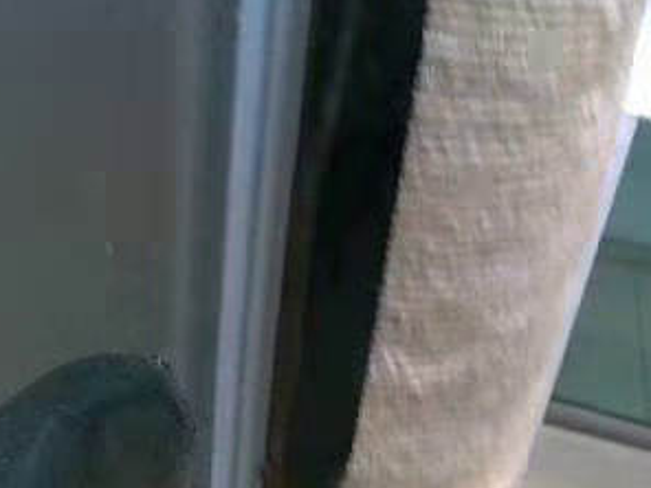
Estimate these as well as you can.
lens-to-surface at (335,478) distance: 11.3 centimetres.
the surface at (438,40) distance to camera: 9.3 centimetres.
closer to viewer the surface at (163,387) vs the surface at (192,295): The surface at (163,387).
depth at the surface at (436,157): 9.9 centimetres.
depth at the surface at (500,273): 11.0 centimetres.
